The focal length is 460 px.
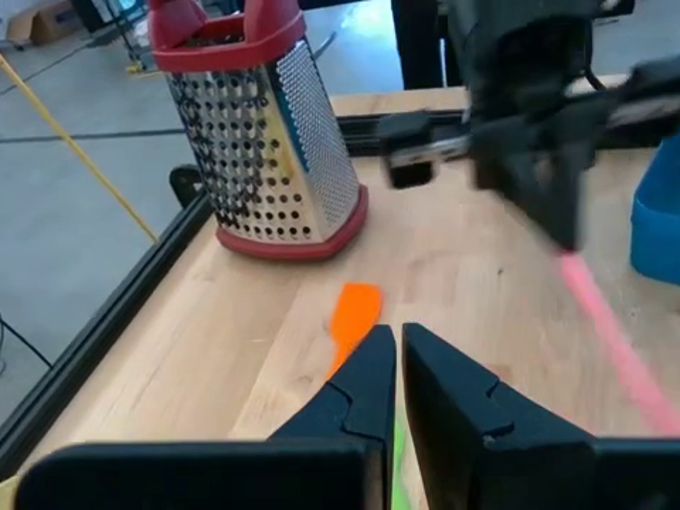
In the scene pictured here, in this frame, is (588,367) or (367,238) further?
(367,238)

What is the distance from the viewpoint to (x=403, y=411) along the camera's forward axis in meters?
0.31

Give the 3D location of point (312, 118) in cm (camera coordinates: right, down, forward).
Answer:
(-2.3, -11.3, 38.1)

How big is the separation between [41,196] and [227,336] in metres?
3.03

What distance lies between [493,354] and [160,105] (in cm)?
377.3

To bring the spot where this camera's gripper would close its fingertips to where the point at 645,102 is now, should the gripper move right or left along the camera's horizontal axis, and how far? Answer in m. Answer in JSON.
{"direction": "right", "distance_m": 0.158}

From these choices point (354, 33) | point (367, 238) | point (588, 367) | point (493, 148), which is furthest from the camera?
point (354, 33)

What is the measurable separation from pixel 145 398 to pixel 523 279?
325 millimetres

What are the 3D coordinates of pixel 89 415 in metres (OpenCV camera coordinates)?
(-0.204, 0.131, 0.374)

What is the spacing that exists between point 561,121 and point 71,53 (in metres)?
6.26

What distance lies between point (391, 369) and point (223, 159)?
0.35 m

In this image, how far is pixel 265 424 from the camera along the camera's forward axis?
0.33 m

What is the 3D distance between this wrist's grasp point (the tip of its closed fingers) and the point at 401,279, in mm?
300

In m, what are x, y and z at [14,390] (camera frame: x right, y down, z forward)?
(-1.181, 0.492, 1.669)

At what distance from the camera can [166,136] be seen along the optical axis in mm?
3097

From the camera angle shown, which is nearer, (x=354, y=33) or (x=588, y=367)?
(x=588, y=367)

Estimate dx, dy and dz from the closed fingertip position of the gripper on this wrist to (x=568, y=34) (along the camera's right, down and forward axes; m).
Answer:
(0.108, -0.136, 0.129)

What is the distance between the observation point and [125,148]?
311.1cm

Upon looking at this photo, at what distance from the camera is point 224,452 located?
0.116ft

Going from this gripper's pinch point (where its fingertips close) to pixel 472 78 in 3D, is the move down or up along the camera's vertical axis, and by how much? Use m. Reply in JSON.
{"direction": "up", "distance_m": 0.127}

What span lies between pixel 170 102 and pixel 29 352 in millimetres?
2335

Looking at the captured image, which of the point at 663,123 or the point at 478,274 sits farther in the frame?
the point at 478,274

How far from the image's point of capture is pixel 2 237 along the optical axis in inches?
100.50

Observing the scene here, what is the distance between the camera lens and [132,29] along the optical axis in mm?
4856

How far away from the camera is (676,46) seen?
2443 mm

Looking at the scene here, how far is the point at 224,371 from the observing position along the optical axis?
14.80 inches

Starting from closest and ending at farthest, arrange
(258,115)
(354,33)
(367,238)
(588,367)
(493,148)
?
(493,148), (588,367), (258,115), (367,238), (354,33)
